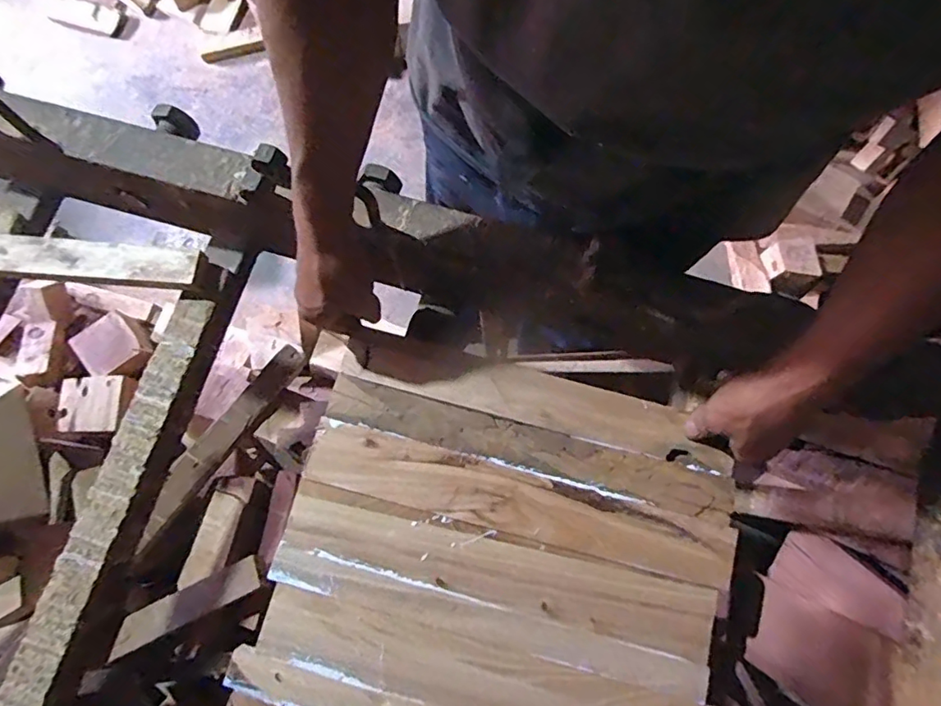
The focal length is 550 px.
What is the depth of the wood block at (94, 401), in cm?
107.0
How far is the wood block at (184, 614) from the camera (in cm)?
83.8
